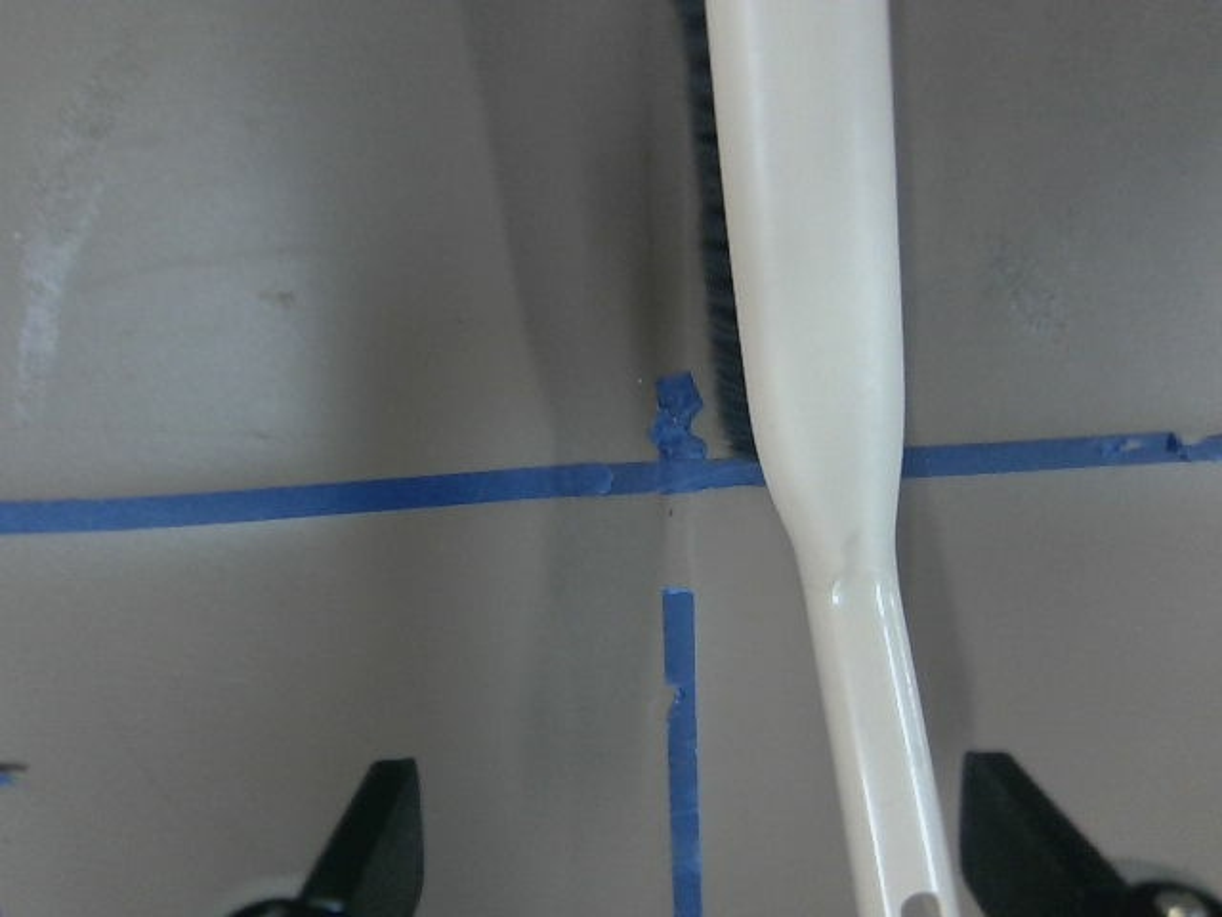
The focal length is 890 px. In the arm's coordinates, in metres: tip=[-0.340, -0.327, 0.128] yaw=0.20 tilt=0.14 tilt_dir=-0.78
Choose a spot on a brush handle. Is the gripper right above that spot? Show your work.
Brush handle: at (799, 65)
Spot straight below the gripper: (627, 558)
Offset right in the picture ≈ 0.035 m
Offset up in the picture ≈ 0.133 m
Picture right, in the arm's axes = (cos(yaw), sin(yaw)) = (cos(0.20), sin(0.20)) = (0.980, 0.199)
Picture up, in the arm's axes = (-sin(yaw), cos(yaw)) = (-0.199, 0.980)
Move = offset right × picture right + offset up × picture up = 0.035 × (0.980, 0.199) + 0.133 × (-0.199, 0.980) = (0.008, 0.137) m
Target = tip + move = (-0.340, -0.327) + (0.008, 0.137) = (-0.332, -0.190) m
Distance to move = √(0.008² + 0.137²) = 0.137 m
Lined up (within 0.02 m)? 0.137 ≥ 0.02, so no
